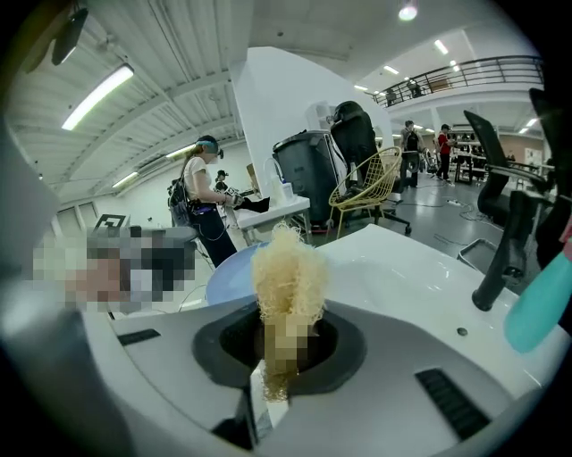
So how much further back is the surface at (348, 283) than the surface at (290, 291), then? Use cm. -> 21.2
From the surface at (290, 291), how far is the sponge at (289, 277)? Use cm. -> 0.8
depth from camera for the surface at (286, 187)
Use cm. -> 94.5
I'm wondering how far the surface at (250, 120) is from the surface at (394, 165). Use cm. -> 161.2
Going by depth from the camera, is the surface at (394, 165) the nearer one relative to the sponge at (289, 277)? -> No
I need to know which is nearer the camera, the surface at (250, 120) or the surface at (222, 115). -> surface at (250, 120)
